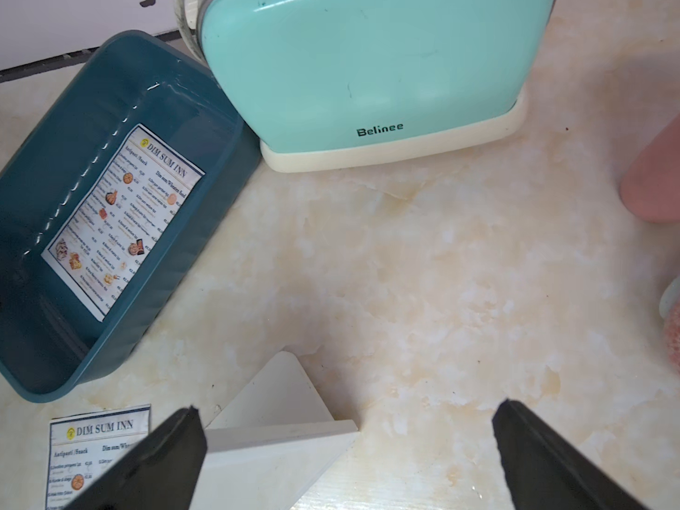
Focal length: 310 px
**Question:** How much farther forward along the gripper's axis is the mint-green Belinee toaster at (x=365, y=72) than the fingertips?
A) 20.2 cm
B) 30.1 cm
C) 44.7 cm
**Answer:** A) 20.2 cm

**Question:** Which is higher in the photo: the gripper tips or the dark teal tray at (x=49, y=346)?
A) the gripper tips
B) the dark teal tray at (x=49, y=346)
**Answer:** B) the dark teal tray at (x=49, y=346)

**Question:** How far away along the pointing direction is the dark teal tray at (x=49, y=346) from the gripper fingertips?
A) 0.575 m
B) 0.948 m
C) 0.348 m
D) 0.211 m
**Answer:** D) 0.211 m

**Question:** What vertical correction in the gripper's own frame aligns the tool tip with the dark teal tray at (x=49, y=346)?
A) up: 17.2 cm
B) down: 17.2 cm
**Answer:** B) down: 17.2 cm

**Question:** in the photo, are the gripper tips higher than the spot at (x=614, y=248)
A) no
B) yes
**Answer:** A) no

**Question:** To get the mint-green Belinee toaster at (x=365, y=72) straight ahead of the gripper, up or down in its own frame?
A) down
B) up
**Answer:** B) up

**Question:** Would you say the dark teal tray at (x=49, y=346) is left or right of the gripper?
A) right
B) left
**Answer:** B) left

